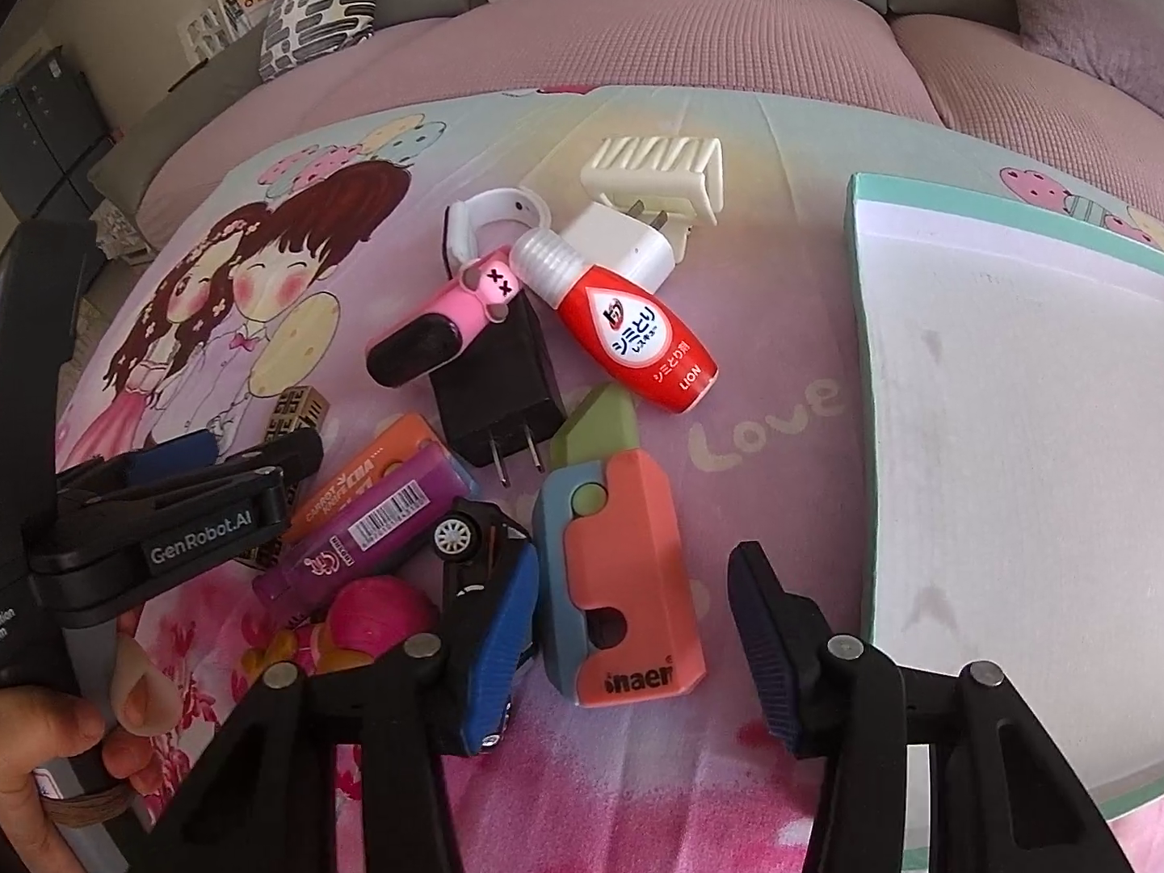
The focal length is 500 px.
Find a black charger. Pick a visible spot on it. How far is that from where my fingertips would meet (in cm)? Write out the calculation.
Where the fingertips would meet: at (632, 558), depth ≈ 12.9 cm
Black charger: at (496, 396), depth ≈ 15.2 cm
Forward = object depth - fingertip depth = 15.2 - 12.9 = 2.3 cm
Right of the fingertips ≈ -4.3 cm
Down from the fingertips ≈ -4.5 cm
Total distance = √(forward² + right² + down²) = √(2.3² + (-4.3)² + (-4.5)²) = 6.6 cm
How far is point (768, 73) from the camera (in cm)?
31.0
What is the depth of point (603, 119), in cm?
26.5
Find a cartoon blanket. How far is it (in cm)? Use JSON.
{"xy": [312, 250], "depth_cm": 24.5}
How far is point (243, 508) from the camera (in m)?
0.107
